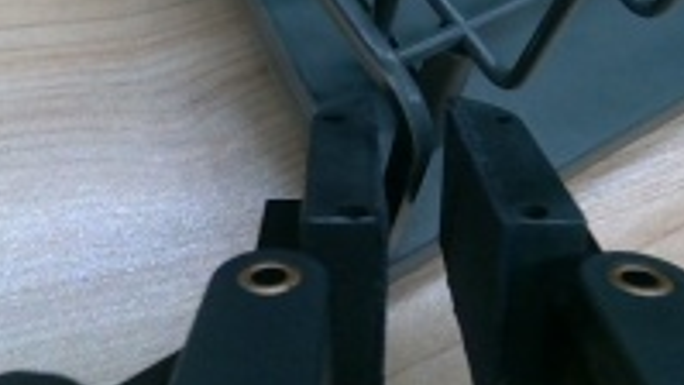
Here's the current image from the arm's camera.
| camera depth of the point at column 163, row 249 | 13 cm |
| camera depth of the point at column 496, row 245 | 8 cm |
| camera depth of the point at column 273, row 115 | 15 cm |
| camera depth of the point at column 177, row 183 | 14 cm |
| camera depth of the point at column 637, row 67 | 14 cm |
